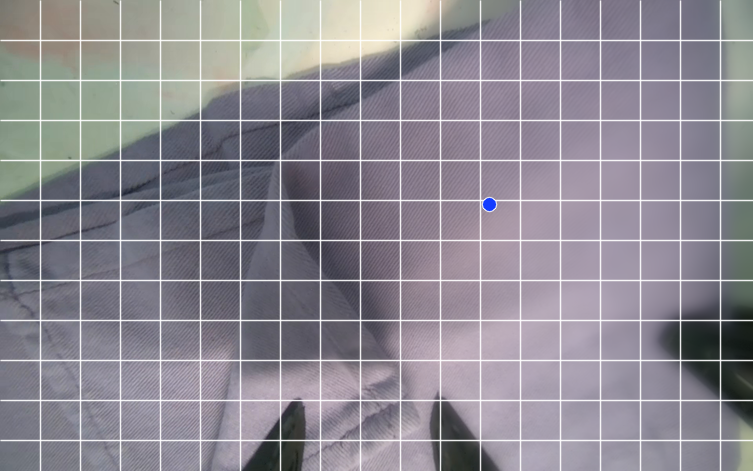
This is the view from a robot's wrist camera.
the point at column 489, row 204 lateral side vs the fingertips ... right
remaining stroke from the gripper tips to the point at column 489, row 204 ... 41 millimeters
